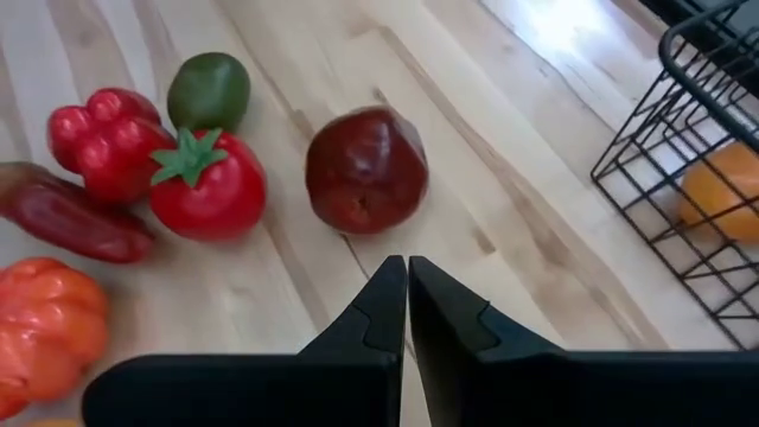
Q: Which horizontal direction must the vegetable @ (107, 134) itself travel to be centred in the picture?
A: Right.
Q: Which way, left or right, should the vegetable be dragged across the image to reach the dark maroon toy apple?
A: Right.
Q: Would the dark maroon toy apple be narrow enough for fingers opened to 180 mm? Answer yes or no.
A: Yes.
